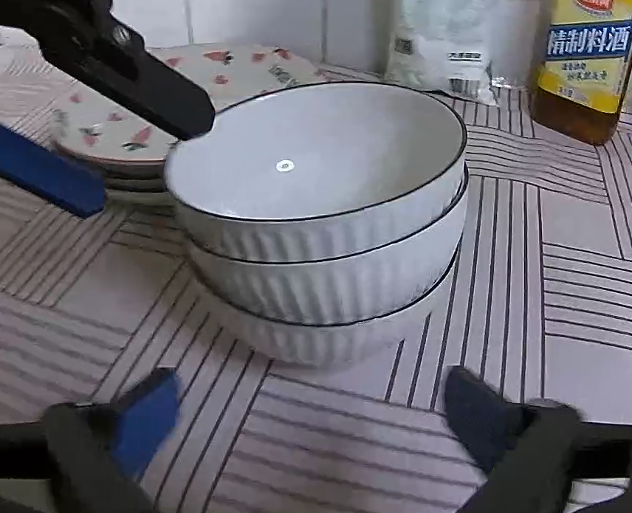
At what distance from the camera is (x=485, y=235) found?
31.2cm

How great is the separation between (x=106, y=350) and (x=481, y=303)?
18.4cm

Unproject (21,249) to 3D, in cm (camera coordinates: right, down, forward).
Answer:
(-17.5, -0.4, 29.1)

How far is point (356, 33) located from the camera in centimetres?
50.3

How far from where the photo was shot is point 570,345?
24.7 centimetres

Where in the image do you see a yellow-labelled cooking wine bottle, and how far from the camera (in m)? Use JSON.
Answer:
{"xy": [594, 0], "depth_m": 0.341}

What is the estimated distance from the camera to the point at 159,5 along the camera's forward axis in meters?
0.528

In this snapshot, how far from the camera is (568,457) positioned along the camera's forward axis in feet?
0.248

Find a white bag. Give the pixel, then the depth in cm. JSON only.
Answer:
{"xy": [438, 22], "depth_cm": 42.1}

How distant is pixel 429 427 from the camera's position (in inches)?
8.41

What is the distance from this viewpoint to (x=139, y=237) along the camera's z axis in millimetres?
302

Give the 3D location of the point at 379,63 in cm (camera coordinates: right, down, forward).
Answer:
(6.3, -19.0, 51.3)

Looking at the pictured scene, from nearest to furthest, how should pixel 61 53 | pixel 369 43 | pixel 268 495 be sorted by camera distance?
1. pixel 61 53
2. pixel 268 495
3. pixel 369 43

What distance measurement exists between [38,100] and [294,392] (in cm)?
40.8

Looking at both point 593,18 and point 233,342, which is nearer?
point 233,342

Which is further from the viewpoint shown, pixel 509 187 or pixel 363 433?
pixel 509 187

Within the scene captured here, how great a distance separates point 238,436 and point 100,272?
4.95 inches

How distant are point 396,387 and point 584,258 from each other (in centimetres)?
15.3

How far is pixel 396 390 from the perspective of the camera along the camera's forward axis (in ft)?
0.747
